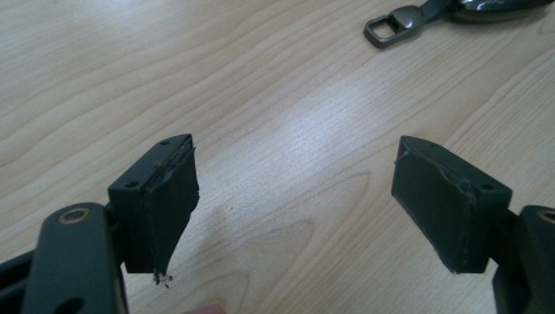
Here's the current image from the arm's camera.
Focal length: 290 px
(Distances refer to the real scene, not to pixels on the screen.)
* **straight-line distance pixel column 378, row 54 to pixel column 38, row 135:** 19.7cm
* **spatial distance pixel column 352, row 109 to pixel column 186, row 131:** 9.2cm
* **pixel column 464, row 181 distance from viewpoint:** 7.3cm
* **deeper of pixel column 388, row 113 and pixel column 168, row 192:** pixel column 388, row 113
